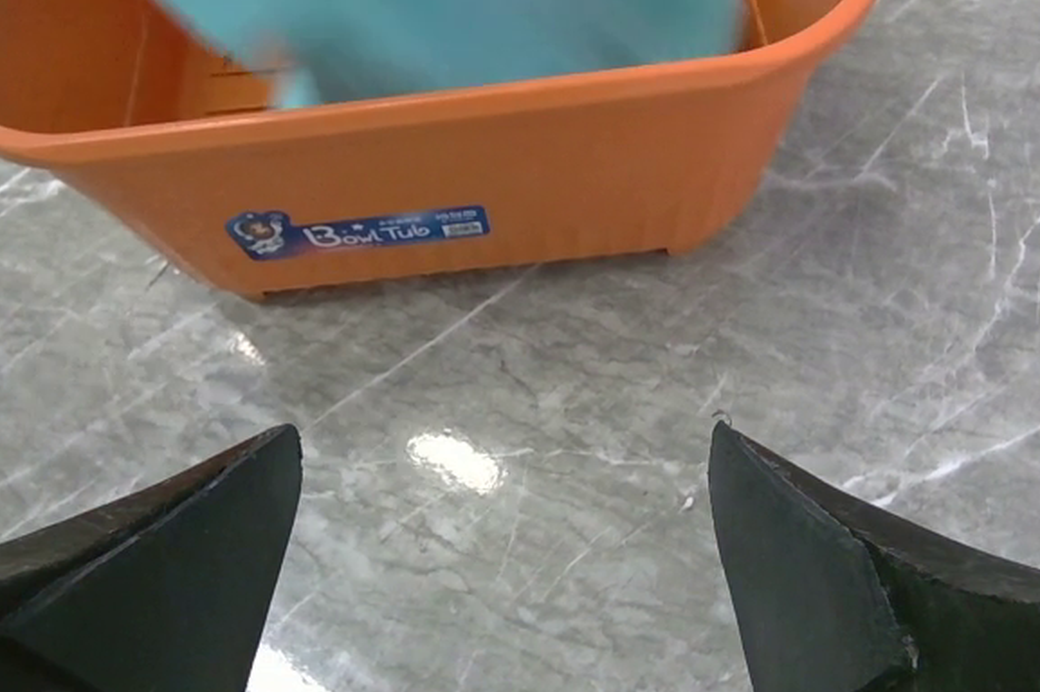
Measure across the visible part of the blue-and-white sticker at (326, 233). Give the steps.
Actual size ≈ 12.0 cm
Edges: (231, 236), (489, 230)
Size in the image = sqrt((489 - 231)^2 + (236 - 230)^2) = 258 px
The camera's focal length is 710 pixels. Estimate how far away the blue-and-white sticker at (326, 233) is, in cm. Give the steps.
Depth = focal length * actual size / size in the image = 710 * 12.0 / 258 = 33.0 cm
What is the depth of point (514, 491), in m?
0.362
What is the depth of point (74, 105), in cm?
34.9
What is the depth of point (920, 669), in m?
0.069
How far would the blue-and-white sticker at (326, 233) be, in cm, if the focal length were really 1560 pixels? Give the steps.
Depth = focal length * actual size / size in the image = 1560 * 12.0 / 258 = 72.6 cm
